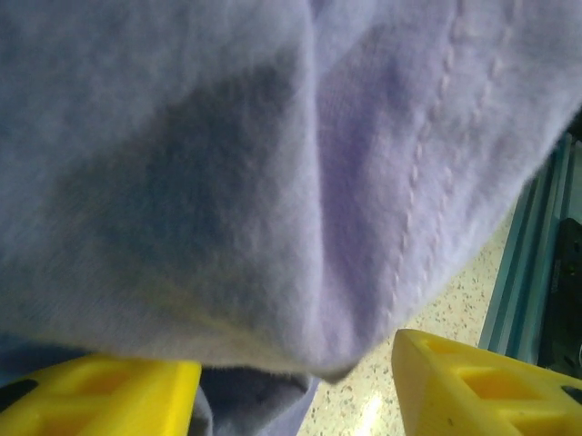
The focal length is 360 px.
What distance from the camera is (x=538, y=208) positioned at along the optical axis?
41.2 centimetres

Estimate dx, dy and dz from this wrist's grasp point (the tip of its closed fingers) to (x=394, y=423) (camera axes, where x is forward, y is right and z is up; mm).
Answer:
(119, 61, -91)

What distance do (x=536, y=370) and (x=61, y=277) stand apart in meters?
0.084

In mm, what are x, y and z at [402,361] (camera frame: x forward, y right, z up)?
(85, 27, -35)

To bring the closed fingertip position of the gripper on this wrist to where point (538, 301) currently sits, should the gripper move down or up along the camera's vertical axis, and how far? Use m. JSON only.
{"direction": "down", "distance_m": 0.043}

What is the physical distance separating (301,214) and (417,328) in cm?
24.4

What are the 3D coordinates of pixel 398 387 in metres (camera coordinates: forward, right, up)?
(0.088, 0.027, -0.043)

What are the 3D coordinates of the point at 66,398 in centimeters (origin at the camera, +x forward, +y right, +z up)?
(6.0, -3.9, -3.1)

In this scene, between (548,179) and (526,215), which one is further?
(548,179)

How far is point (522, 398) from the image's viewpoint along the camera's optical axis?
2.43 inches

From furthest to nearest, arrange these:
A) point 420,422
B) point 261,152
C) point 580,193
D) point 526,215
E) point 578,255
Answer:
1. point 580,193
2. point 526,215
3. point 578,255
4. point 420,422
5. point 261,152

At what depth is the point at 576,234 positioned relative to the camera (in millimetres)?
378

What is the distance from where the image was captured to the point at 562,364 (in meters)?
0.283

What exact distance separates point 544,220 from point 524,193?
0.038 metres

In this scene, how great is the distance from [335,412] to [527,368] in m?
0.160

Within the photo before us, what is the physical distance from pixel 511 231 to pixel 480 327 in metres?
0.135

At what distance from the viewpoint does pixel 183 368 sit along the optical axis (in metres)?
0.080

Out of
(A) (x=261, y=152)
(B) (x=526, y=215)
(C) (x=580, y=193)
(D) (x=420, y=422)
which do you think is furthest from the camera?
(C) (x=580, y=193)

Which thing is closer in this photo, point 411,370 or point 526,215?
point 411,370

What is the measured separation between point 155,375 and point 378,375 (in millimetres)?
191

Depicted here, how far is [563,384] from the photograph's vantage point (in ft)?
0.209

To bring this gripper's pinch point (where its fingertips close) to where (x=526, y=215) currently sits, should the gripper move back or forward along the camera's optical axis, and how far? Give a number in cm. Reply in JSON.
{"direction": "forward", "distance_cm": 30.0}

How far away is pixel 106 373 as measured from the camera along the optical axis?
0.072 m

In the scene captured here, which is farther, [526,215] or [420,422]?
[526,215]

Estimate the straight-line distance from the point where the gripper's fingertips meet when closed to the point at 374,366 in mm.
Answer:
157

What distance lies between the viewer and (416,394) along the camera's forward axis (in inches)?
2.97

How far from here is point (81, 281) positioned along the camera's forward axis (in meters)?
0.046
